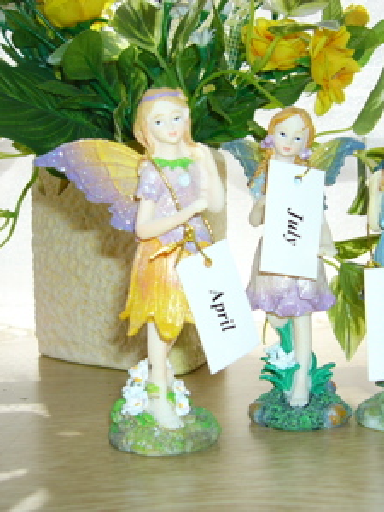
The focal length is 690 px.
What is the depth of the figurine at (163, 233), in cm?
29.3
